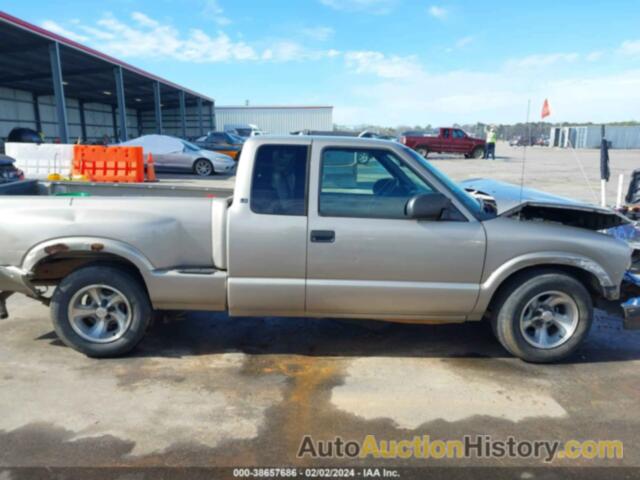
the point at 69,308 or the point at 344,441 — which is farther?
the point at 69,308

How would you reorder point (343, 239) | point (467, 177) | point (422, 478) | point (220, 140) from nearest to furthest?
point (422, 478) < point (343, 239) < point (467, 177) < point (220, 140)

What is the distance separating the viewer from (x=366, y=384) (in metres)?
3.52

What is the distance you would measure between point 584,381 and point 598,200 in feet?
34.1

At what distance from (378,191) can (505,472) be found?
2174 millimetres

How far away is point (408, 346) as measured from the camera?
4219 millimetres

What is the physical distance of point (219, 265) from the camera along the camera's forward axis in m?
3.71

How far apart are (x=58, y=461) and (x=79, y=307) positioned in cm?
145

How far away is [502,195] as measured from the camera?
4.19m

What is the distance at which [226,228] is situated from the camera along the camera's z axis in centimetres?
361

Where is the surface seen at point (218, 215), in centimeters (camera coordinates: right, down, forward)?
(-81, -20, 362)

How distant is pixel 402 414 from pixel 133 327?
2281 millimetres

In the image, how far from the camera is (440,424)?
3.04m

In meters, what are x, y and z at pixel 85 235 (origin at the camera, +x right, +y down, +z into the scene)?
(-1.85, -0.04, 3.58)

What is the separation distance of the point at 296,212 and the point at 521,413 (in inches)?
86.2

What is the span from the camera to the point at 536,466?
105 inches

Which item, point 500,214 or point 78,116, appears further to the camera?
point 78,116

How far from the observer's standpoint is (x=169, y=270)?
12.1 ft

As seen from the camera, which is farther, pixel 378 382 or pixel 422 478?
pixel 378 382

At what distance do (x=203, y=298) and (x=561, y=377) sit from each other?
3004 millimetres

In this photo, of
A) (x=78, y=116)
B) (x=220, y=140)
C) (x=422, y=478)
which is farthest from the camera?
(x=78, y=116)

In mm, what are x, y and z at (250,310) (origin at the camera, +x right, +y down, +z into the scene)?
(-580, 588, 3781)

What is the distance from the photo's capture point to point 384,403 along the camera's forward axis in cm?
327
